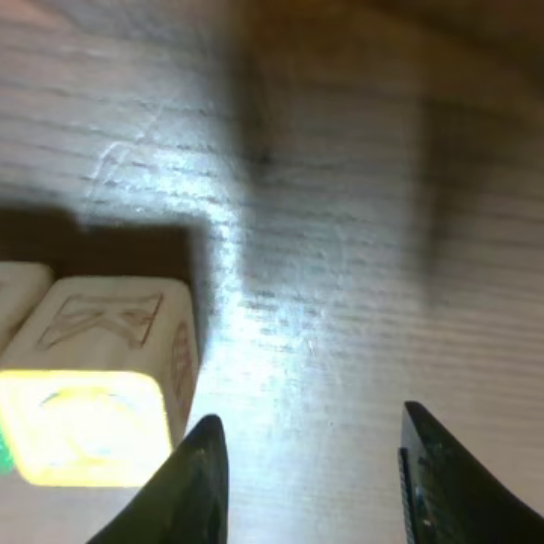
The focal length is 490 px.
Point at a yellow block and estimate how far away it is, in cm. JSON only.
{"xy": [83, 423], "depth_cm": 8.8}
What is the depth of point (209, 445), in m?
0.081
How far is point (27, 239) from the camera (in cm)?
10.3
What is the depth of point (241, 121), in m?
0.091
